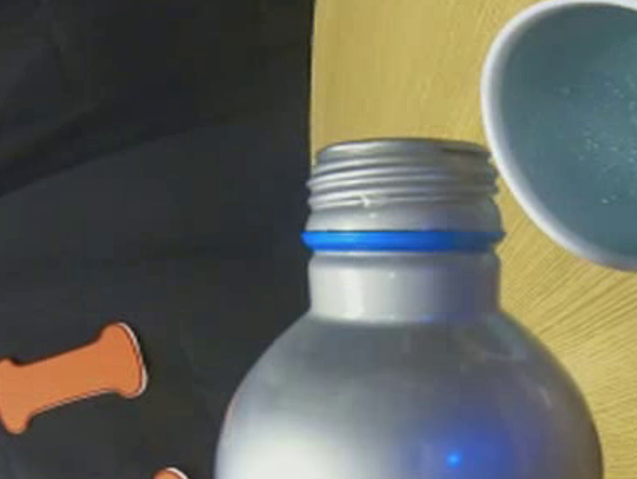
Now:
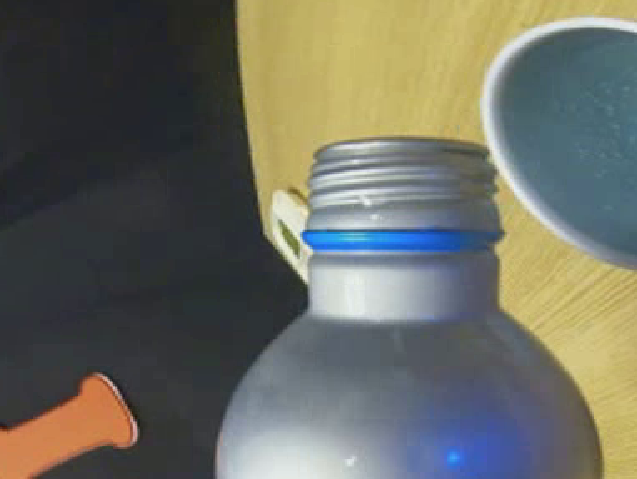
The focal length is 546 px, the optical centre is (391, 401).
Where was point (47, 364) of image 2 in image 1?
[74, 306]
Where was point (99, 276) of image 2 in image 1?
[139, 227]
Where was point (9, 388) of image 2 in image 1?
[31, 325]
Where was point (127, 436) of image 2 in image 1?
[135, 386]
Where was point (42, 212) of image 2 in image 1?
[96, 157]
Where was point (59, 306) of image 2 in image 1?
[94, 250]
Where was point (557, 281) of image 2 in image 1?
[570, 285]
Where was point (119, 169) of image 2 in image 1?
[178, 126]
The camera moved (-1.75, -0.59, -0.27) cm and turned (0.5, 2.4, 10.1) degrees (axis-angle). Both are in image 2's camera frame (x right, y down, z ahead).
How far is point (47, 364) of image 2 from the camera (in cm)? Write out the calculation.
Same point in image 1: (74, 306)
Lens distortion: too large to triangulate
Depth ~ 57.4 cm
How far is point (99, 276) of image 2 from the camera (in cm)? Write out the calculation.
Same point in image 1: (139, 227)
Lens distortion: too large to triangulate
Depth ~ 59.1 cm
